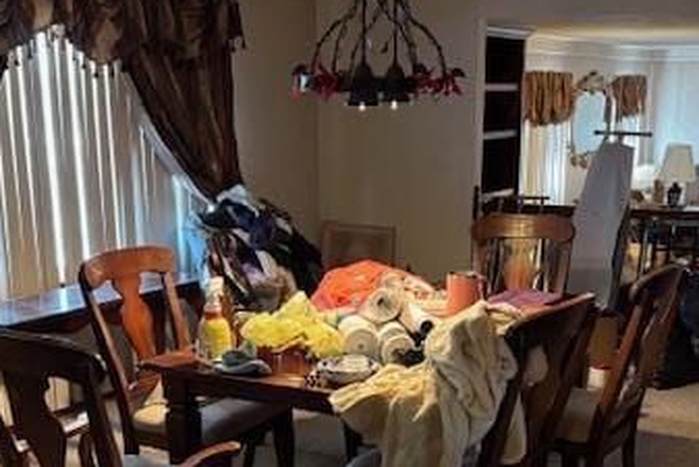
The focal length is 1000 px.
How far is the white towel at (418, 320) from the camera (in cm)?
315.5
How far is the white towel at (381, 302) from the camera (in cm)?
320.3
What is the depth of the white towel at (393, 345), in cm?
300.0
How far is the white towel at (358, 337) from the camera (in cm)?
304.7
